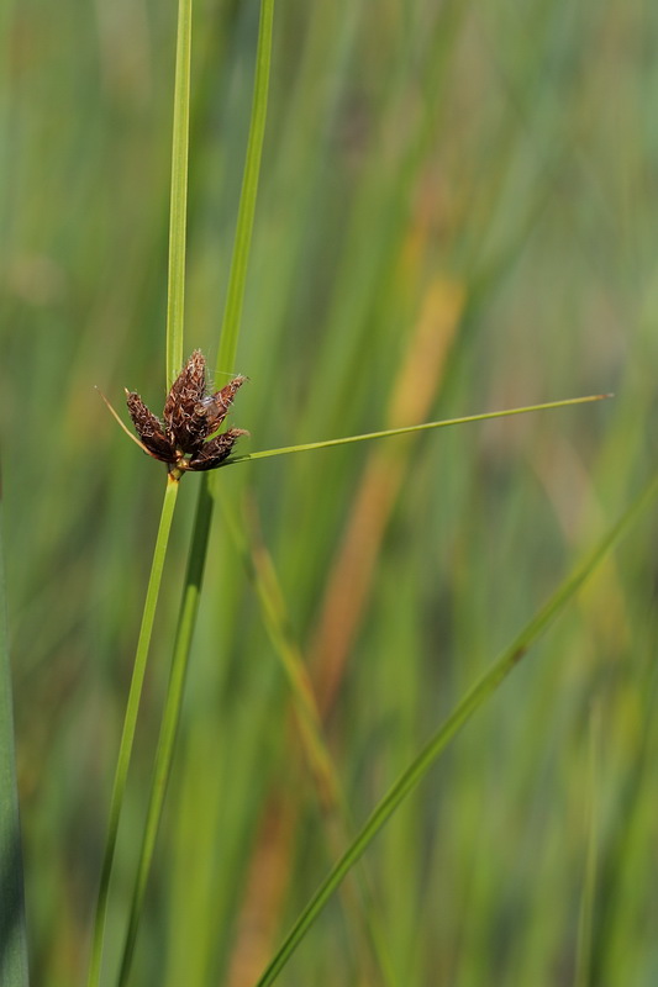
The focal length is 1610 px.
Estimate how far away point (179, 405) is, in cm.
23.7
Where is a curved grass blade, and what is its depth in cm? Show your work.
Location: (414, 427)
Edge pixels: (221, 468), (610, 394)
Apparent size = √((610 - 221)² + (468 - 394)²) = 396 px
Physical size ≈ 5.9 cm
Distance from the camera = focal length · physical size / apparent size = 1610 · 5.9 / 396 = 24.0 cm
